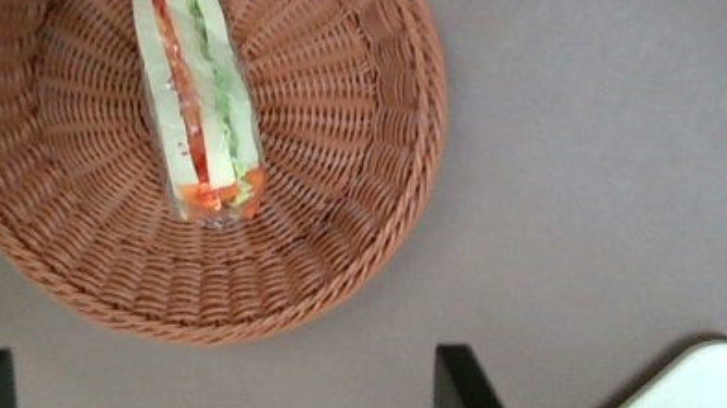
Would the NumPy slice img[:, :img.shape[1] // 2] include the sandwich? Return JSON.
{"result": "yes"}
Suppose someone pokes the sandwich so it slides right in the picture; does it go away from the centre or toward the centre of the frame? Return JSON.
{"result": "toward the centre"}
